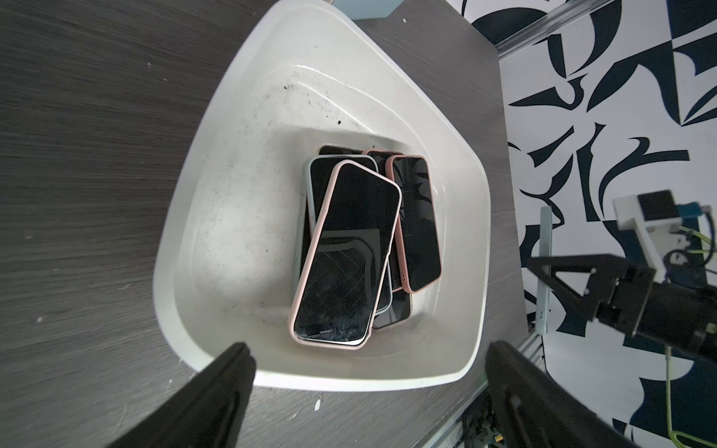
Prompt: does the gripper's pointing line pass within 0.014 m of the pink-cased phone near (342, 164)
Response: no

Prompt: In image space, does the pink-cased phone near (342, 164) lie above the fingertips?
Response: Yes.

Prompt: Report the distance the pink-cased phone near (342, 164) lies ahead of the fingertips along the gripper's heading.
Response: Roughly 0.154 m.

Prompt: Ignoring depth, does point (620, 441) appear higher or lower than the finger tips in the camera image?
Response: Lower.

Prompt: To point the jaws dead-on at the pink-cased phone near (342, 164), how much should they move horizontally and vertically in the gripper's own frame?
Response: 0.018 m left and 0.028 m up.

